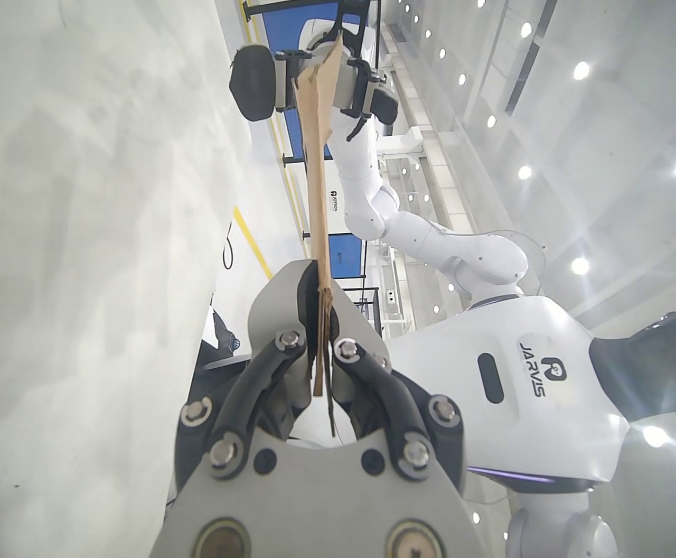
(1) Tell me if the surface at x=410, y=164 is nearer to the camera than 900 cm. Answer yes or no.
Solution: yes
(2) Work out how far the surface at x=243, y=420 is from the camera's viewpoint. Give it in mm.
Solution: It's 66 mm away.
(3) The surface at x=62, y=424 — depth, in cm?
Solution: It's 15.2 cm away.
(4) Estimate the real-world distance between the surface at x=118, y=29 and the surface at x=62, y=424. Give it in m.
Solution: Approximately 0.322 m.
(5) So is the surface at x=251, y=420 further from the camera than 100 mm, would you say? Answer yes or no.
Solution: no
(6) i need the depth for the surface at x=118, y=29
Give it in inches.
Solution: Looks like 7.7 in.
